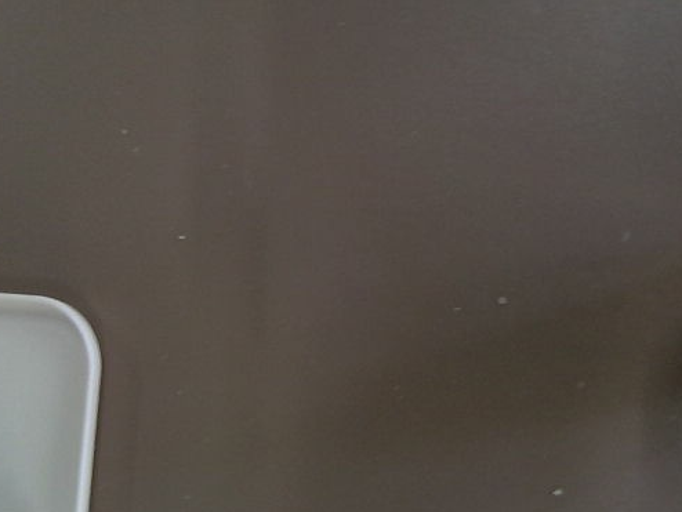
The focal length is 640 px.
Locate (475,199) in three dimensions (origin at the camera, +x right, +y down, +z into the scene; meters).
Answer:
(0.057, -0.024, 0.273)

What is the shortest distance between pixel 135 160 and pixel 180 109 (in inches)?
1.30

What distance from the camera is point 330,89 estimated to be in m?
0.292

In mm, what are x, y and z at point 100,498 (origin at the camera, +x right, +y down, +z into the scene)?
(-117, 118, 305)

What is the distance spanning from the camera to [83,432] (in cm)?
30.6

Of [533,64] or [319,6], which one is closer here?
[533,64]

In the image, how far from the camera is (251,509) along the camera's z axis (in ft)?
0.940

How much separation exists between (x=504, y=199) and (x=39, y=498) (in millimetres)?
265

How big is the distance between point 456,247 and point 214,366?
0.123 m

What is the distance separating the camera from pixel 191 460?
295 millimetres

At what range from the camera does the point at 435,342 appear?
0.895ft

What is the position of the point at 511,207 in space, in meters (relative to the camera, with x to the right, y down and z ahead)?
(0.071, -0.020, 0.269)

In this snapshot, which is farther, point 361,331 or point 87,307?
point 87,307

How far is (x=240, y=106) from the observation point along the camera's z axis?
11.86 inches

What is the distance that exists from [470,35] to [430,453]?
18.0 cm

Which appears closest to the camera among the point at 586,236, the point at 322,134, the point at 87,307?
the point at 586,236

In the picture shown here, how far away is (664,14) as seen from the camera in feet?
0.855

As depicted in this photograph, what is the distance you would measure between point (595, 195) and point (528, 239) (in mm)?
32

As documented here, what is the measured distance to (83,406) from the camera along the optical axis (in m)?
0.308

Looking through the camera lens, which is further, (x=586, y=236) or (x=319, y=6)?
(x=319, y=6)

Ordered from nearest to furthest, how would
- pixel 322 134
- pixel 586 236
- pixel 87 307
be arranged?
pixel 586 236 → pixel 322 134 → pixel 87 307

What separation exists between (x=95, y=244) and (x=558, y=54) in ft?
0.753

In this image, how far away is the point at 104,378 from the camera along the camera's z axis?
30.8 cm
